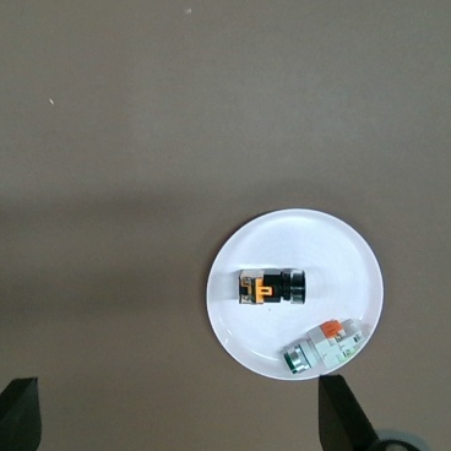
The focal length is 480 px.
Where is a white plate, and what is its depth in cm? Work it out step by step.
Location: (314, 242)
Endpoints: (207, 294), (382, 294)
Span in the image = 382 - 207 = 175 px
Real span ≈ 18.3 cm
Distance = focal length · real span / span in the image = 480 · 18.3 / 175 = 50.2 cm
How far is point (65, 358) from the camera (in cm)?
52.0
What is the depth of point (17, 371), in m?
0.52
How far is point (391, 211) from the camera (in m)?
0.50
